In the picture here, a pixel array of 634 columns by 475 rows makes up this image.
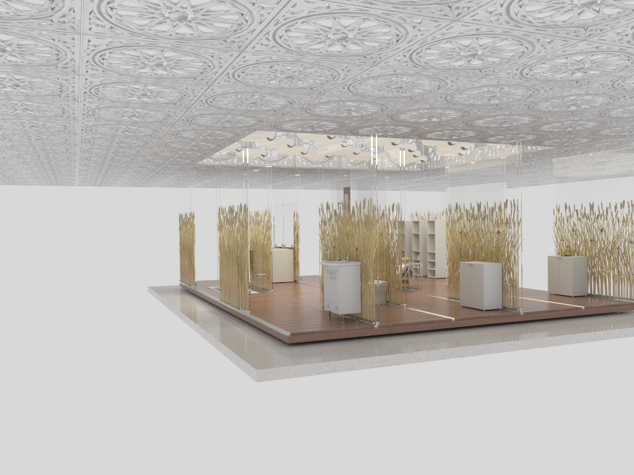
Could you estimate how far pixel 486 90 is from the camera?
6.29m

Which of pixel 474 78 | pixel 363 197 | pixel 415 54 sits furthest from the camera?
pixel 363 197

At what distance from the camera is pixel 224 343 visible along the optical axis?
24.3 feet

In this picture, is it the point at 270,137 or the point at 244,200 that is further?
the point at 270,137

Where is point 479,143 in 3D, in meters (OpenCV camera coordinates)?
(3.79, -2.19, 13.30)

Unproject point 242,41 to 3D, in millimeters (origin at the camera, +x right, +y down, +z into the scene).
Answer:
(-591, -1553, 4509)

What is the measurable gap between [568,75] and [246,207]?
4966mm

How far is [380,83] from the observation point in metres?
5.89

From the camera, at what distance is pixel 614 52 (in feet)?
16.1

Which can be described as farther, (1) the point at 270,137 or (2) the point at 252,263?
(2) the point at 252,263

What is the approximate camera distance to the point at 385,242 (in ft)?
32.1

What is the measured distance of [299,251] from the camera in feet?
45.1

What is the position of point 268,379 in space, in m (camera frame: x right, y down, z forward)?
(-0.51, 1.51, 6.05)

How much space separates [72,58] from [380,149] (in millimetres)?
10717

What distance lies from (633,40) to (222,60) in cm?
338

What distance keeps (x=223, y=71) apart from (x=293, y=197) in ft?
28.1

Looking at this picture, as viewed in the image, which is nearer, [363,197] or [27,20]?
[27,20]

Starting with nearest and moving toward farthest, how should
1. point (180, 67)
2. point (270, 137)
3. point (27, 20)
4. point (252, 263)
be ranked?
point (27, 20), point (180, 67), point (270, 137), point (252, 263)

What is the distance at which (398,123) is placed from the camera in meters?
8.15

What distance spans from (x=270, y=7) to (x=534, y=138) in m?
7.21

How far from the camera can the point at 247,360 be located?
6410mm

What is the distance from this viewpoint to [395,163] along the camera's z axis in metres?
9.44

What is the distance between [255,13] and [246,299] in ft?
18.5
